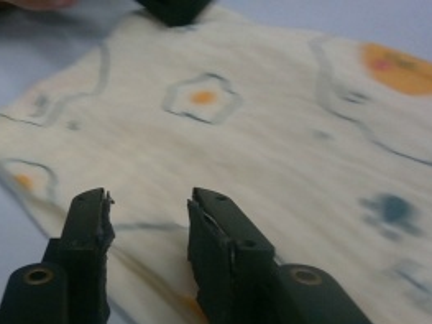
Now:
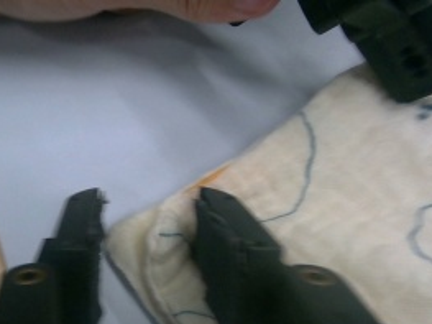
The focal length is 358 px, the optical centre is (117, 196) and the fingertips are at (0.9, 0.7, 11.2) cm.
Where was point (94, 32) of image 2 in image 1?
out of view
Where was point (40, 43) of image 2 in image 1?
out of view
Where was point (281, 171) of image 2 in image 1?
[84, 77]
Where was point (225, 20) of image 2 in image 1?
[55, 6]
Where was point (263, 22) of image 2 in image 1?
out of view
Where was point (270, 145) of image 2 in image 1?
[80, 64]
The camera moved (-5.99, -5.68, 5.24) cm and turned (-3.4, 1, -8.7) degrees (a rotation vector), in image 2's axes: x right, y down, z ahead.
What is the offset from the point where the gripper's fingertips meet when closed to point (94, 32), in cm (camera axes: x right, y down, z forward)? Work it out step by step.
In image 1: out of view, so can't triangulate
Depth by eye ≈ 16.2 cm
Right of the camera = (x - centre x) · depth / focal length = (94 - 117) · 16.2 / 358 = -1.0 cm
Down from the camera = (y - centre y) · depth / focal length = (32 - 196) · 16.2 / 358 = -7.4 cm
Offset = (right, down, depth) - fingertips = (-1.0, -7.4, 16.2) - (0.9, 0.7, 11.2) = (-1.9, -8.1, 5.0) cm
Would closing now pinch that exact spot? no
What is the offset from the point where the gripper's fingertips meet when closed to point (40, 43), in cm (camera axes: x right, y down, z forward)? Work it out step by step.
In image 1: out of view, so can't triangulate
Depth by eye ≈ 16.1 cm
Right of the camera = (x - centre x) · depth / focal length = (40 - 117) · 16.1 / 358 = -3.5 cm
Down from the camera = (y - centre y) · depth / focal length = (43 - 196) · 16.1 / 358 = -6.9 cm
Offset = (right, down, depth) - fingertips = (-3.5, -6.9, 16.1) - (0.9, 0.7, 11.2) = (-4.4, -7.6, 4.9) cm
Would closing now pinch that exact spot? no
